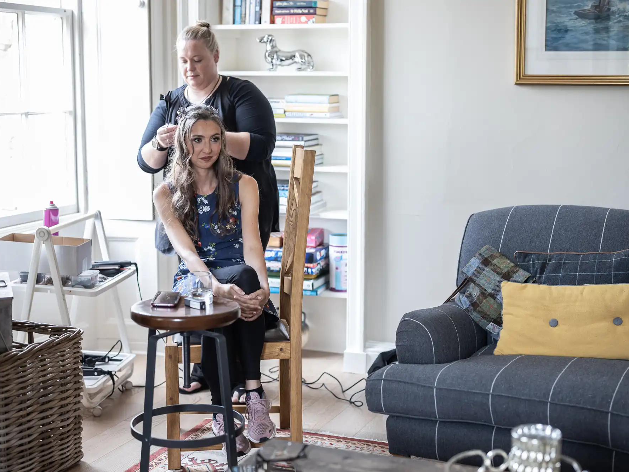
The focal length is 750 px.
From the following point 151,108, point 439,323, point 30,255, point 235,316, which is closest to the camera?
point 235,316

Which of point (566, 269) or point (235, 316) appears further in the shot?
point (566, 269)

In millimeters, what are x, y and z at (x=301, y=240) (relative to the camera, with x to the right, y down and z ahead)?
(-44, 14, 2510)

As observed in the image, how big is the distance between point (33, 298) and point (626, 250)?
2.45 metres

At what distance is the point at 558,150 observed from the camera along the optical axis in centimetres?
325

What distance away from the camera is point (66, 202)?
3.70m

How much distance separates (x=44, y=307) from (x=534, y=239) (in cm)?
214

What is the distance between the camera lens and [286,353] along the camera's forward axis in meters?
2.50

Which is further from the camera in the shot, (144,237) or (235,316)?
(144,237)

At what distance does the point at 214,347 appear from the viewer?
8.05ft

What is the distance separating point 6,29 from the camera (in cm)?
328

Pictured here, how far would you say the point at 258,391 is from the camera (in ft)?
8.26

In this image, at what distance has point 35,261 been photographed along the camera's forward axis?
9.42 feet

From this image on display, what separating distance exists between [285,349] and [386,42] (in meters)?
1.62

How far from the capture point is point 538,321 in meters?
2.45

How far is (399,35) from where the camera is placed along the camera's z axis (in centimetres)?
341

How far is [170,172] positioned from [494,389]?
1.31m

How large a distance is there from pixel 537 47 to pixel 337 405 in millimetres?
1733

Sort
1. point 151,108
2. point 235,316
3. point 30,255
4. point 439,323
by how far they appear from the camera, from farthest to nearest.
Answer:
point 151,108 → point 30,255 → point 439,323 → point 235,316

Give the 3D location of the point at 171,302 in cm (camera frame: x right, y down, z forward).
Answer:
(-39, 18, 206)

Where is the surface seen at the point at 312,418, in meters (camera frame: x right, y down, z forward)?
(-0.01, 0.73, 3.00)

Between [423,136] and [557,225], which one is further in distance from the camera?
[423,136]

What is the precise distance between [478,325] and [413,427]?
1.59 feet
